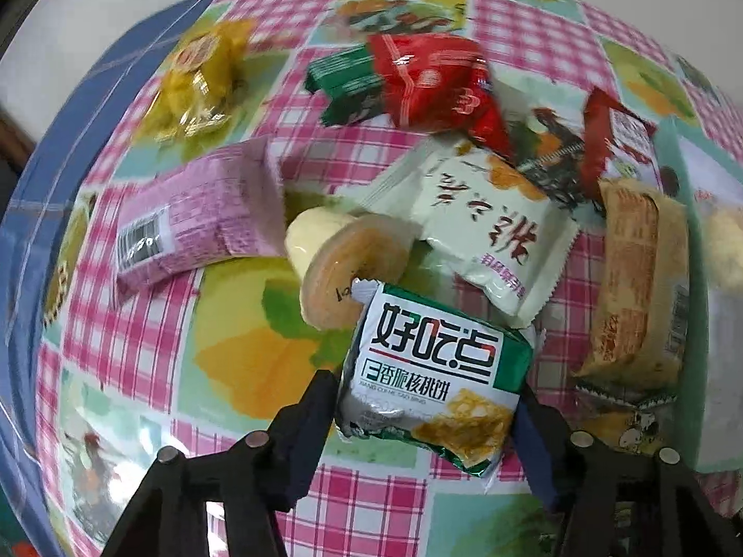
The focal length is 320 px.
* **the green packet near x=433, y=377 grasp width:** 5.7 centimetres
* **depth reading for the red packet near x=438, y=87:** 10.9 centimetres
